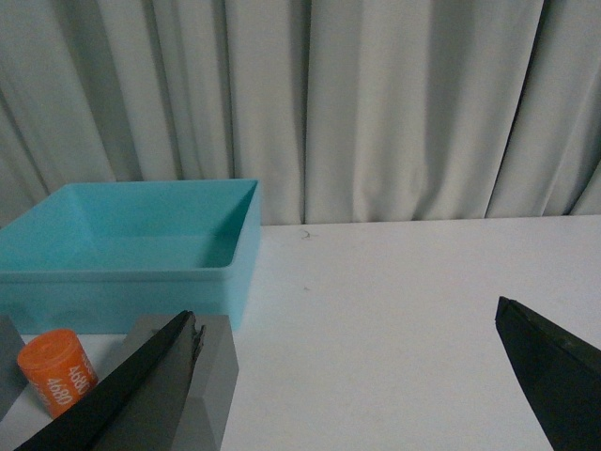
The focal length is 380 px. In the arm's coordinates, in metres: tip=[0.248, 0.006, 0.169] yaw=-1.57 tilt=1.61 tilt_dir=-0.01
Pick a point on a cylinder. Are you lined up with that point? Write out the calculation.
Cylinder: pixel (59, 371)
Spot straight below the gripper: below the picture
Error right in the picture ≈ -0.224 m
Error up in the picture ≈ 0.150 m
Picture right, in the arm's axes = (cos(yaw), sin(yaw)) = (cos(-1.57), sin(-1.57)) = (0.001, -1.000)
Picture up, in the arm's axes = (-sin(yaw), cos(yaw)) = (1.000, 0.001)
Move = error right × picture right + error up × picture up = -0.224 × (0.001, -1.000) + 0.150 × (1.000, 0.001) = (0.150, 0.224) m
New position = tip + move = (0.248, 0.006) + (0.150, 0.224) = (0.398, 0.230) m
Distance to move = √(0.150² + 0.224²) = 0.270 m
Lined up (within 0.02 m)? 0.270 ≥ 0.02, so no
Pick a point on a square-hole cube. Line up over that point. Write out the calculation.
Square-hole cube: pixel (212, 385)
Spot straight below the gripper: below the picture
Error right in the picture ≈ -0.086 m
Error up in the picture ≈ 0.134 m
Picture right, in the arm's axes = (cos(yaw), sin(yaw)) = (cos(-1.57), sin(-1.57)) = (0.001, -1.000)
Picture up, in the arm's axes = (-sin(yaw), cos(yaw)) = (1.000, 0.001)
Move = error right × picture right + error up × picture up = -0.086 × (0.001, -1.000) + 0.134 × (1.000, 0.001) = (0.134, 0.086) m
New position = tip + move = (0.248, 0.006) + (0.134, 0.086) = (0.382, 0.092) m
Distance to move = √(0.134² + 0.086²) = 0.159 m
Lined up to begin with (within 0.02 m)? 0.159 ≥ 0.02, so no
